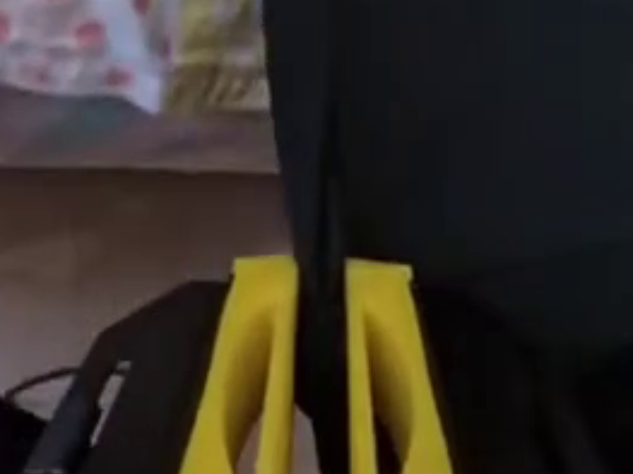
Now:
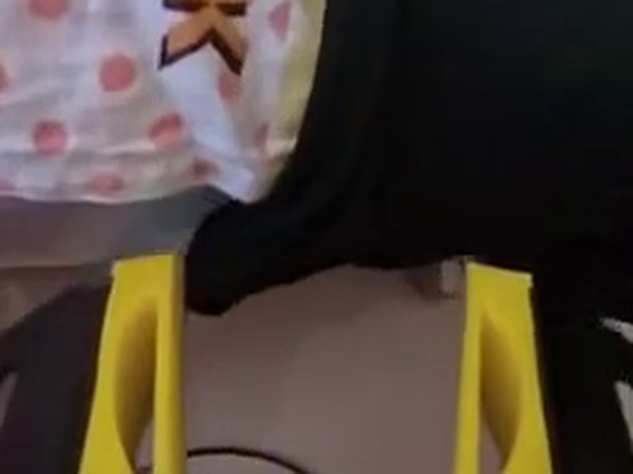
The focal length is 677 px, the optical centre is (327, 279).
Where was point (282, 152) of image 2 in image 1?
[182, 66]
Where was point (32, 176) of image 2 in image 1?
out of view
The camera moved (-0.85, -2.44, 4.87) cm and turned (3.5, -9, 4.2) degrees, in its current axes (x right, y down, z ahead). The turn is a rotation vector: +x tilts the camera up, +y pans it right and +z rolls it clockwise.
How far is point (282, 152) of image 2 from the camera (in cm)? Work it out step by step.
In image 1: (182, 66)
Lens distortion: too large to triangulate
Depth by eye ≈ 19.7 cm
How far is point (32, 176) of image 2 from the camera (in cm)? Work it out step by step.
In image 1: out of view, so can't triangulate
Depth by eye ≈ 17.3 cm
